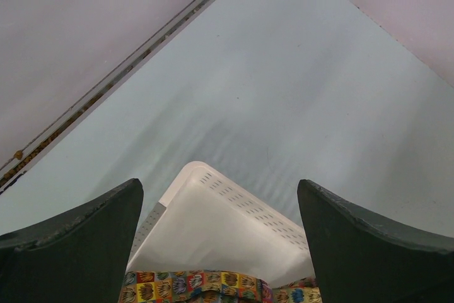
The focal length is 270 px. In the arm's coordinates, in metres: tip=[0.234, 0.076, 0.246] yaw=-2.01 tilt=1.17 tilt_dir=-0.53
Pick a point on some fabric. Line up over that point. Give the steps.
Fabric: at (195, 286)
Spot straight below the gripper: (184, 211)
Offset right in the picture ~ 0.015 m
Offset up in the picture ~ -0.093 m
Picture right, in the arm's axes = (cos(yaw), sin(yaw)) = (cos(-2.01), sin(-2.01)) = (-0.425, -0.905)
Picture up, in the arm's axes = (-sin(yaw), cos(yaw)) = (0.905, -0.425)
Move = offset right * picture right + offset up * picture up = 0.015 * (-0.425, -0.905) + (-0.093) * (0.905, -0.425) = (-0.091, 0.026) m
Goal = tip + move = (0.234, 0.076) + (-0.091, 0.026) = (0.143, 0.102) m
Distance to move = sqrt((-0.091)**2 + 0.026**2) = 0.095 m
Lined up before the move (within 0.02 m)? 0.095 >= 0.02, so no
